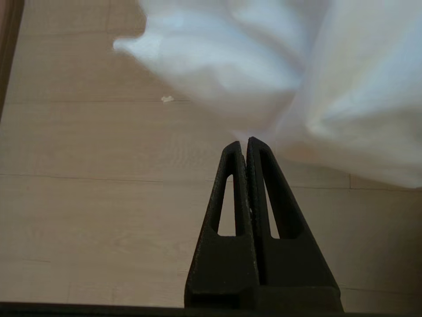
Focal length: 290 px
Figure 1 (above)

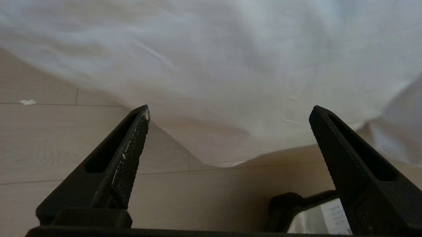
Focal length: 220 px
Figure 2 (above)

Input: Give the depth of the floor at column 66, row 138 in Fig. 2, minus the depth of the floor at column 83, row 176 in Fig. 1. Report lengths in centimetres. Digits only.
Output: -14.1
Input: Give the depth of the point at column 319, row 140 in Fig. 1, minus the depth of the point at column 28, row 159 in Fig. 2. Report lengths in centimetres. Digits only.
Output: -35.7
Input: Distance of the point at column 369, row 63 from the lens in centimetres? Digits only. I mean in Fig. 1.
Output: 12.6
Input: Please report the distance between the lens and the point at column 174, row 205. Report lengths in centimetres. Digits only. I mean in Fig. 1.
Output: 64.1
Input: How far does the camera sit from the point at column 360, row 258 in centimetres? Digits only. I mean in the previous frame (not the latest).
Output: 59.1
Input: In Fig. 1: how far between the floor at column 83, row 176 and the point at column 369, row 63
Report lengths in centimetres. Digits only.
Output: 67.6
